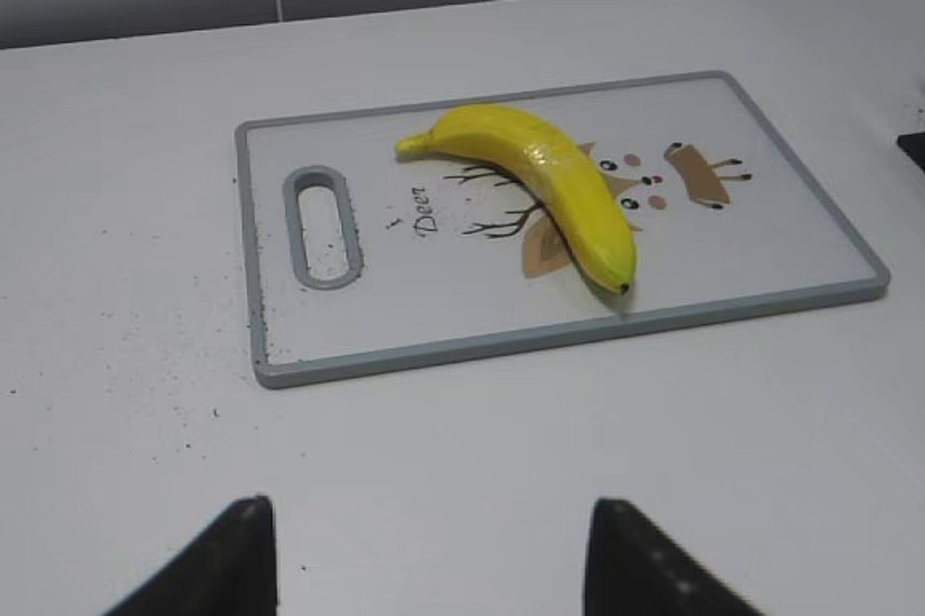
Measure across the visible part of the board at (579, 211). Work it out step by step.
True span ≈ 35.5 cm
Edges: (244, 257), (815, 180)
Span in the image = √((815 − 244)² + (257 − 180)²) = 576 px
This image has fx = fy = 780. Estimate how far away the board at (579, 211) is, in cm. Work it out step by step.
Distance = focal length × true span / span in the image = 780 × 35.5 / 576 = 48.1 cm
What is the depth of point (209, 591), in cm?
8.9
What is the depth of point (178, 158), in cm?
53.5
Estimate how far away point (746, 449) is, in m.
0.382
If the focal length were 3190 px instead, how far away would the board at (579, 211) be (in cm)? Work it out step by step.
Distance = focal length × true span / span in the image = 3190 × 35.5 / 576 = 196.6 cm
